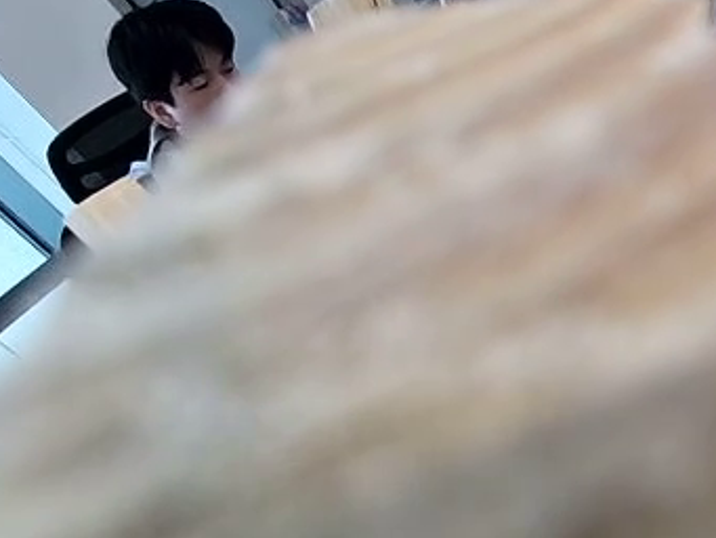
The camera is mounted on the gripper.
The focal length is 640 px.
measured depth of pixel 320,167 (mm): 96
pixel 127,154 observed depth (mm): 1505
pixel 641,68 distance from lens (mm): 90
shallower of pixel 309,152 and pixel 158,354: pixel 158,354
